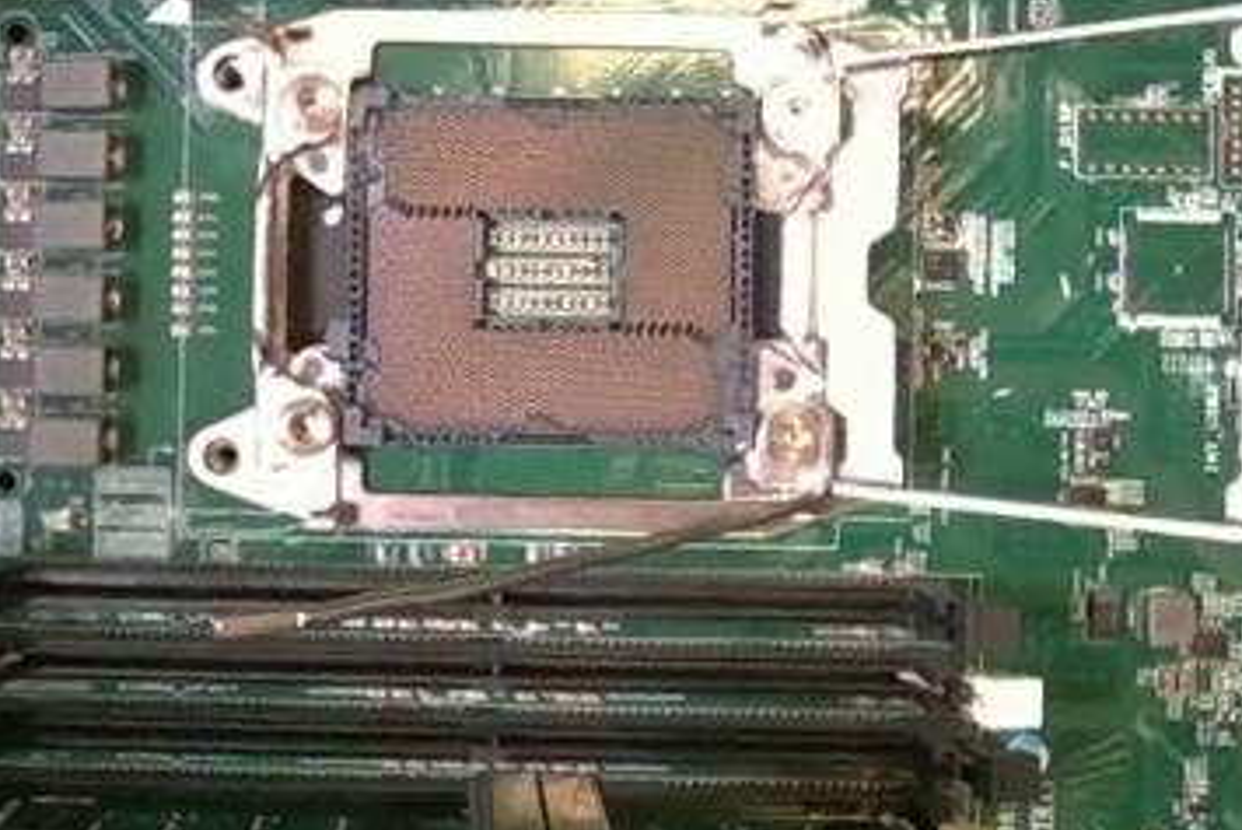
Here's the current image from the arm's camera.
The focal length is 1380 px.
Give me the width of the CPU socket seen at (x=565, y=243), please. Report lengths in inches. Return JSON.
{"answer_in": 3.4}
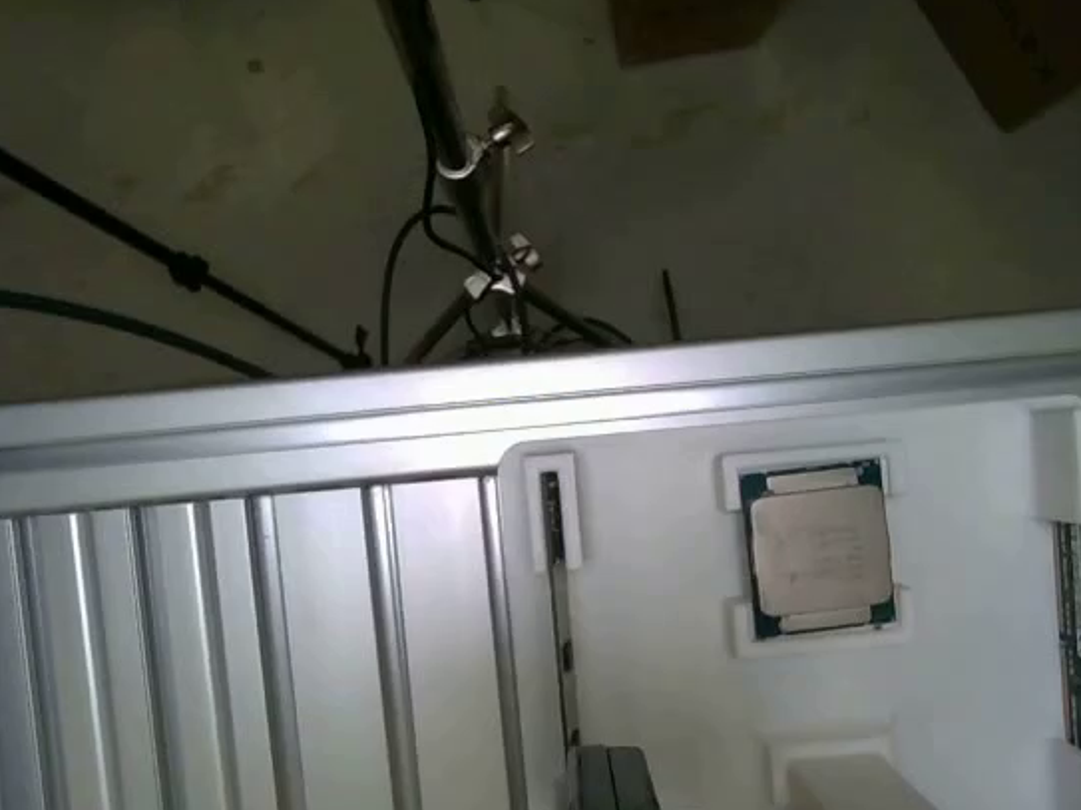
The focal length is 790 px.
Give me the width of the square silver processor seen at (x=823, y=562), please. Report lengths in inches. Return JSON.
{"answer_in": 1.6}
